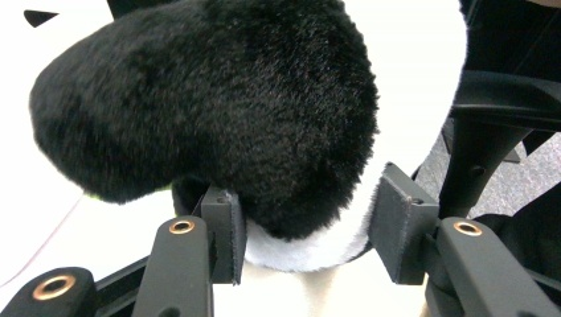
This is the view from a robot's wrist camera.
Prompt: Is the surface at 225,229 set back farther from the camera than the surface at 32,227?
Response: Nope

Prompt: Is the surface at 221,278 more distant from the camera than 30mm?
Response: Yep

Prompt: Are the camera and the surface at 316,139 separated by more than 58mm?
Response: Yep

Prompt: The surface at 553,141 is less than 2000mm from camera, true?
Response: Yep

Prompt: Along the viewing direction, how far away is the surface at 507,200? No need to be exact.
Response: 1120mm

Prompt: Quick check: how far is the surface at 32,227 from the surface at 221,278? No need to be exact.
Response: 238mm

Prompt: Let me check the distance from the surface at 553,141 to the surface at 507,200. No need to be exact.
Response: 501mm

